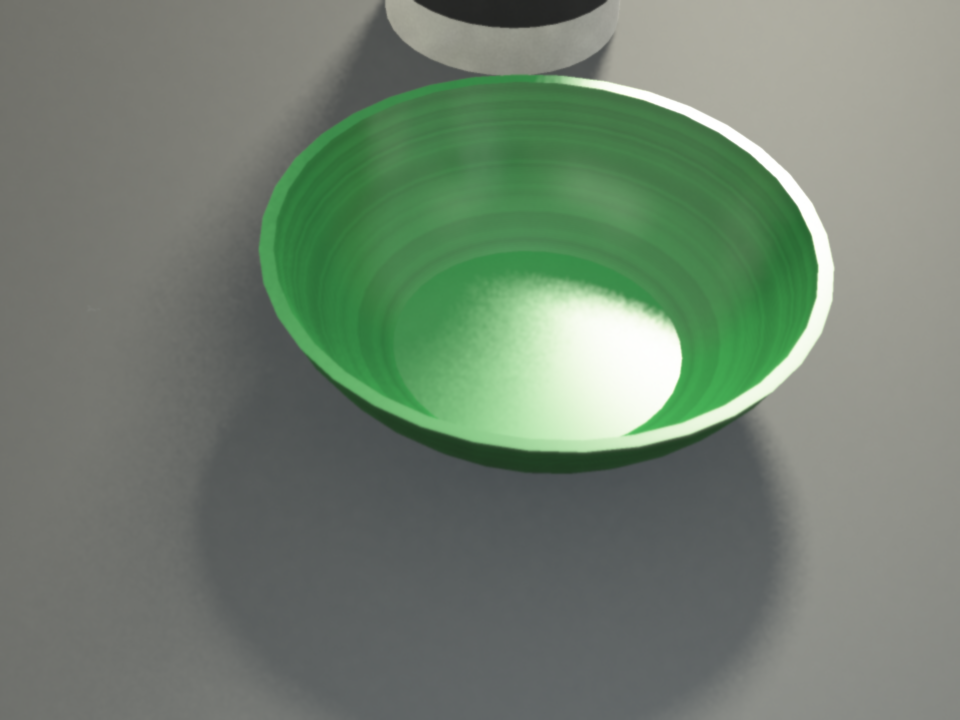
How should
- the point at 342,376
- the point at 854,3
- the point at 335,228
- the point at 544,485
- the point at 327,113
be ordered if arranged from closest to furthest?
the point at 342,376 → the point at 544,485 → the point at 335,228 → the point at 327,113 → the point at 854,3

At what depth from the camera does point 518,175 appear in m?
0.431

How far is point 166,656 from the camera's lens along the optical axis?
0.347m

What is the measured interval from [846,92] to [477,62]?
0.099m

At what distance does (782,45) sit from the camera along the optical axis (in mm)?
502

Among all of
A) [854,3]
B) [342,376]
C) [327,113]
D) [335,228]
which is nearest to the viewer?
[342,376]

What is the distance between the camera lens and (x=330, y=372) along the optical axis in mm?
355

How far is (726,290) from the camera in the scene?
409 millimetres

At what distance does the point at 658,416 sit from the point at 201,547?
10.0 cm

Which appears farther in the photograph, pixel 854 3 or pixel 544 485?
pixel 854 3

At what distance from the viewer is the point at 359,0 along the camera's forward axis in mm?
509

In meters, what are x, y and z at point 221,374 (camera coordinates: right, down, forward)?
(-0.057, 0.003, 0.401)

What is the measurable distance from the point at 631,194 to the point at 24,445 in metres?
0.149

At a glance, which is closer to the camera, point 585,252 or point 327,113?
point 585,252

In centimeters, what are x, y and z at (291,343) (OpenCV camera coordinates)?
(-4.2, -0.4, 40.9)

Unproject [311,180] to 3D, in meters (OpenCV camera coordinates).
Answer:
(-0.037, -0.039, 0.402)

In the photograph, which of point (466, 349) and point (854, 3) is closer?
point (466, 349)

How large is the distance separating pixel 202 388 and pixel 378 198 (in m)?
0.060

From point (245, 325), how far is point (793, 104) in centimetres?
16.4

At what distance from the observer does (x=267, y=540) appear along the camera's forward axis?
368 millimetres

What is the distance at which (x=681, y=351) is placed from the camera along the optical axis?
40.7 cm

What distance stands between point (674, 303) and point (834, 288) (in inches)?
1.66

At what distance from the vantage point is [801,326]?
1.230 feet
